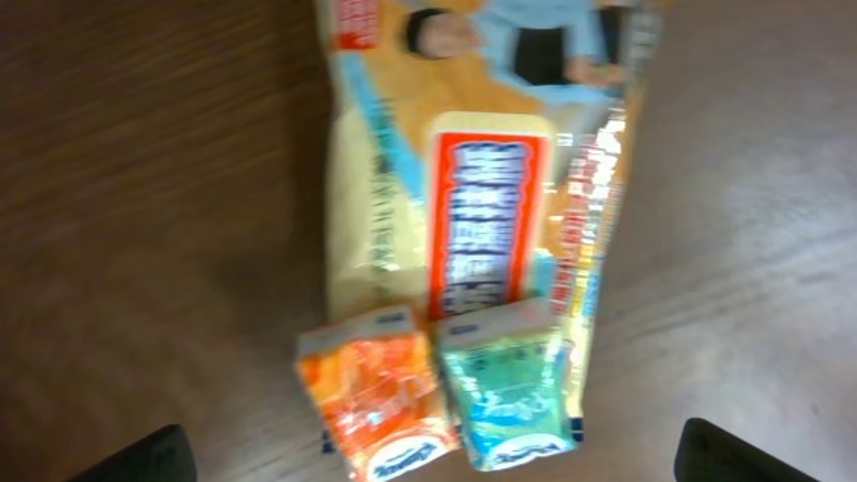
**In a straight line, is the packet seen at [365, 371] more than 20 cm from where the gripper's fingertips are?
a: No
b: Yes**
a

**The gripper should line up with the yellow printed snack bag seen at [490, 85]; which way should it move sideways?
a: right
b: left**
a

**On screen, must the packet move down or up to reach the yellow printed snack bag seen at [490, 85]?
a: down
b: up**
b

